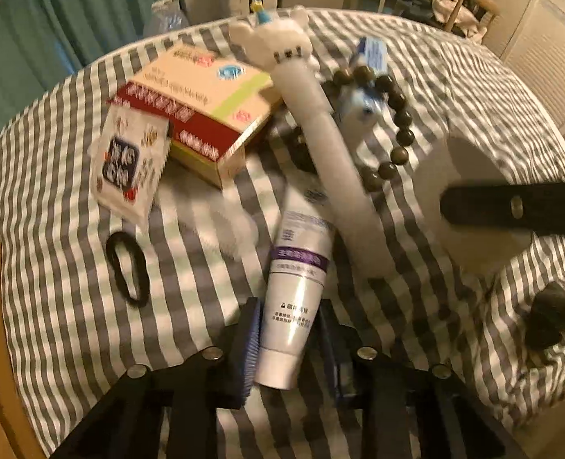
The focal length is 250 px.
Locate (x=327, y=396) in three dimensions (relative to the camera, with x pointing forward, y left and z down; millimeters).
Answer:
(108, -23, 86)

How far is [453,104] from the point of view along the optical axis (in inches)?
7.67

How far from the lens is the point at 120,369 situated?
0.112m

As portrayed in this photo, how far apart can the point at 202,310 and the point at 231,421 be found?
6.4 centimetres

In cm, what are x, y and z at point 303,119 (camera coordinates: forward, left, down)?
(12.9, -1.1, -6.1)

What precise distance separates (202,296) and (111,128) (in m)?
0.131

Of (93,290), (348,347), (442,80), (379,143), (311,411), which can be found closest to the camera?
(348,347)

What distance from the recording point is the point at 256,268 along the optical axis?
13.5 centimetres

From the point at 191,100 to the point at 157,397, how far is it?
0.517ft

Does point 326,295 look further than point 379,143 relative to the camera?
No

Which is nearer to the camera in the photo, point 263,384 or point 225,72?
point 263,384

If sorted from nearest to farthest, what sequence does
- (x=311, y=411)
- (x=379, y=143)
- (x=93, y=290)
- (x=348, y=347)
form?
(x=348, y=347) < (x=311, y=411) < (x=93, y=290) < (x=379, y=143)

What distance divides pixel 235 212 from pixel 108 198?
0.095m

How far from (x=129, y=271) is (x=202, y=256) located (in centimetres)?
5.0

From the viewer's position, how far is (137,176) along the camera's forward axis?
0.137 m

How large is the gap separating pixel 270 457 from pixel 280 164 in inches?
6.83

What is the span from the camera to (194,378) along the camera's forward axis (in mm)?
64

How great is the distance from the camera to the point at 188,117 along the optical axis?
0.442 feet

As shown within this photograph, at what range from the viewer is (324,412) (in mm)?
103

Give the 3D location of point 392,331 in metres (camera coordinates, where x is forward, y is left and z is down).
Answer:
(0.124, -0.062, 0.057)

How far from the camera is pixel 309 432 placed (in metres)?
0.099

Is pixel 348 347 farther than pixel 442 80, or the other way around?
pixel 442 80

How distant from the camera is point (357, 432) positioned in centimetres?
9.5
